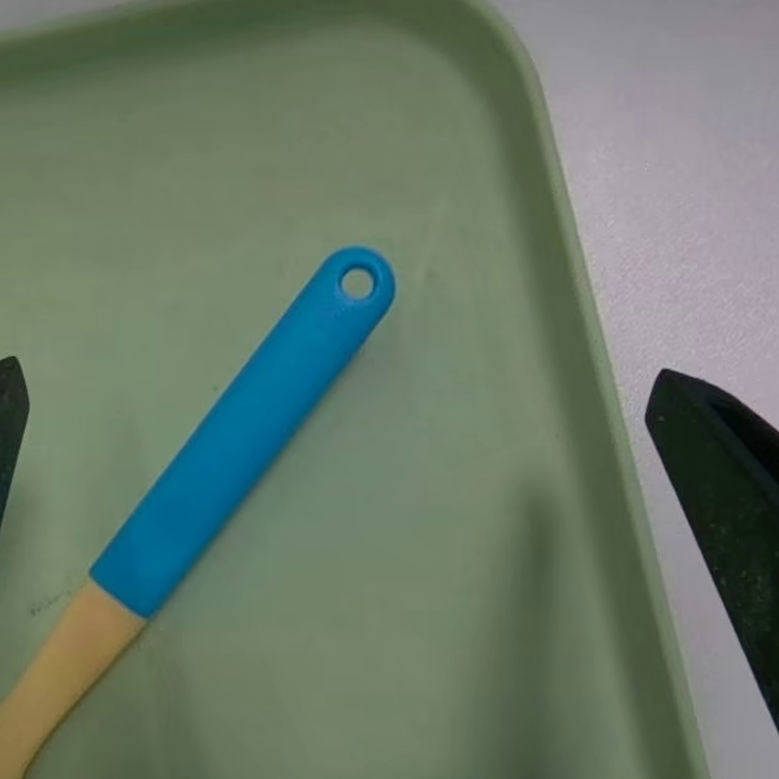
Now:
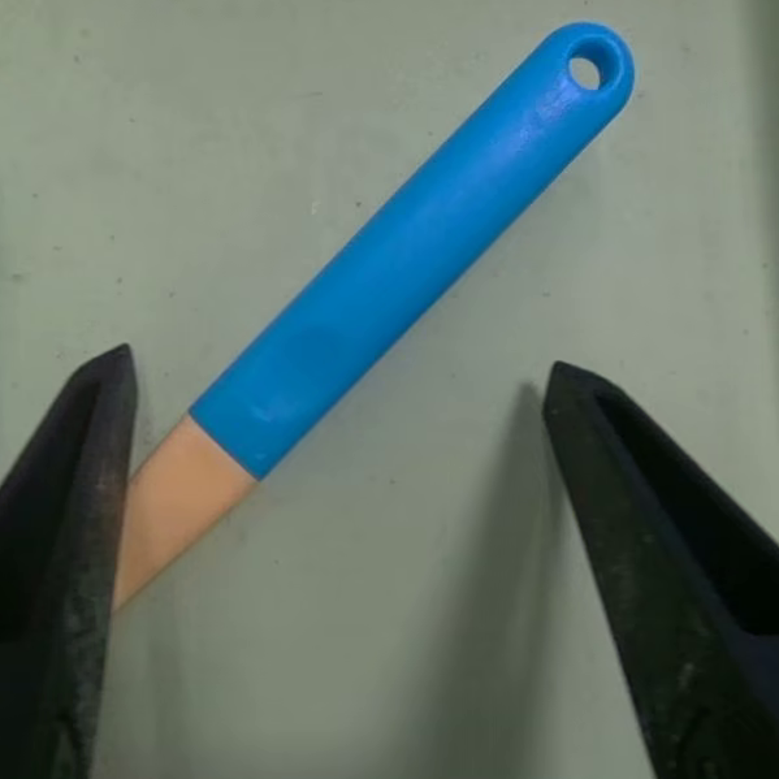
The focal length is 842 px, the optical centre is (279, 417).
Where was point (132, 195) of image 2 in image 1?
[49, 414]
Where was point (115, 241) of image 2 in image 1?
[40, 450]
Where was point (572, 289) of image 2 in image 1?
[401, 443]
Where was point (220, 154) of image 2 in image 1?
[113, 374]
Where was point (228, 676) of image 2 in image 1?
out of view
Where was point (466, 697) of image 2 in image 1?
out of view
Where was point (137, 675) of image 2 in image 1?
out of view
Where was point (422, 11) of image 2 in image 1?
[255, 242]
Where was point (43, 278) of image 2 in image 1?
out of view
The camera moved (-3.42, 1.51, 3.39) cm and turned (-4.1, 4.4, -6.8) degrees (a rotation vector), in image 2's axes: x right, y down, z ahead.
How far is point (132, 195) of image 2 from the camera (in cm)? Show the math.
Match in image 1: (49, 414)
Lens distortion: small
With the camera's turn undone = (49, 414) rotated by (4.1, -4.4, 6.8) degrees = (-17, 321)
Disparity in x = -17 − 132 = -149 px
Pixels from centre = -17 − 279 = -296 px
Depth = (focal length × move right − pixels from centre × move ahead) ÷ disparity = (842 × (-3.42) − (-296) × 3.39) ÷ (-149) = (-2879.64 − (-1003.44)) ÷ (-149) = -1876.2 ÷ (-149) = 12.6 cm
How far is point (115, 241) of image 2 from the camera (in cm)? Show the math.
Match in image 1: (40, 450)
Lens distortion: small
With the camera's turn undone = (40, 450) rotated by (4.1, -4.4, 6.8) degrees = (-30, 357)
Disparity in x = -30 − 115 = -145 px
Pixels from centre = -30 − 279 = -309 px
Depth = (focal length × move right − pixels from centre × move ahead) ÷ disparity = (842 × (-3.42) − (-309) × 3.39) ÷ (-145) = (-2879.64 − (-1047.51)) ÷ (-145) = -1832.13 ÷ (-145) = 12.6 cm
